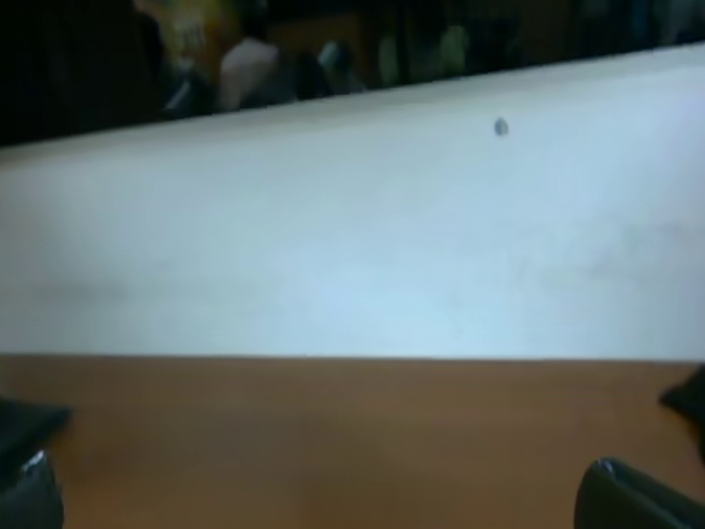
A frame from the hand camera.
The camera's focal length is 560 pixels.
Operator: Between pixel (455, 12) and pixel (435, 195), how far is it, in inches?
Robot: About 9.1 inches
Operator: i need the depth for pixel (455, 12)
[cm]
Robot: About 72.8 centimetres
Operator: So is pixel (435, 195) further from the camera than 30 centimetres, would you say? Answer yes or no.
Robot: Yes
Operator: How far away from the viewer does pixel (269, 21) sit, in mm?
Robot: About 785 millimetres
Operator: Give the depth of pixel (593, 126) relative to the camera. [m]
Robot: About 0.694 metres
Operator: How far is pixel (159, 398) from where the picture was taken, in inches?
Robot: About 33.5 inches
